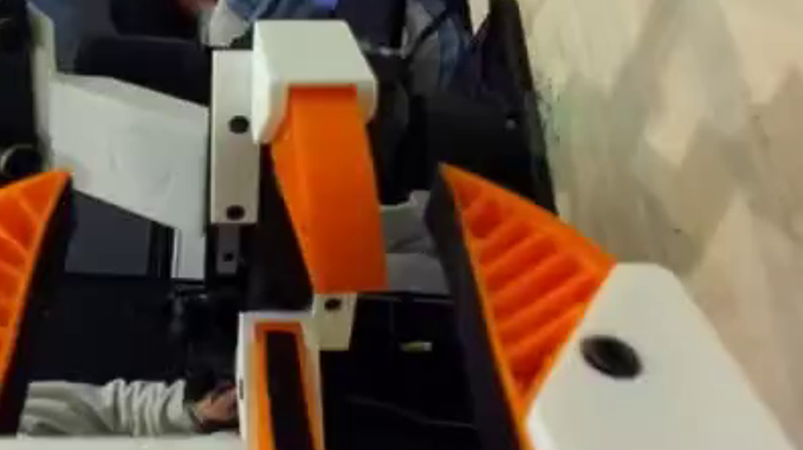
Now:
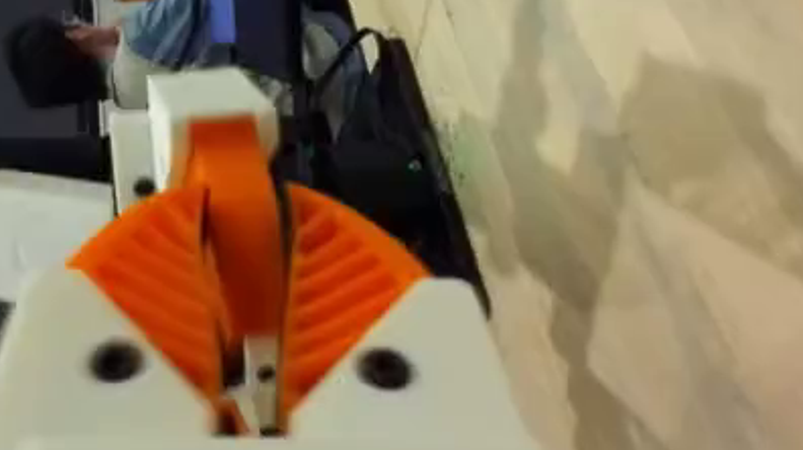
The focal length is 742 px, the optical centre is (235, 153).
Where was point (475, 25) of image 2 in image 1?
out of view
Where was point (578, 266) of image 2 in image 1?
[673, 231]
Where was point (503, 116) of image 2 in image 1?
[614, 77]
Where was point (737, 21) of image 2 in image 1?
out of view
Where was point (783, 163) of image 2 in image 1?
out of view
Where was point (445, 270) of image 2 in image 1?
hidden
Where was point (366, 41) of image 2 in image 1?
out of view
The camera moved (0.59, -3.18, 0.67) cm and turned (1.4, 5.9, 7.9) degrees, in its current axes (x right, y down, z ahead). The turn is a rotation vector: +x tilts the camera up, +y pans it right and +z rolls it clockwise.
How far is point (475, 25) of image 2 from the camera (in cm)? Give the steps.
Same point in image 1: out of view, so can't triangulate
Depth ≈ 39.5 cm
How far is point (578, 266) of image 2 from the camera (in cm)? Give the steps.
Same point in image 1: (673, 231)
Lens distortion: small
With the camera's turn undone = (673, 231) rotated by (-1.4, -5.9, -7.9) degrees = (584, 192)
Parallax in y = 192 - 266 = -74 px
Pixels from centre = 192 - 153 = 39 px
Depth = (focal length * move down - pixels from centre * move ahead) / parallax = (742 * (-3.18) - 39 * 0.67) / (-74) = (-2359.56 - 26.13) / (-74) = -2385.69 / (-74) = 32.2 cm
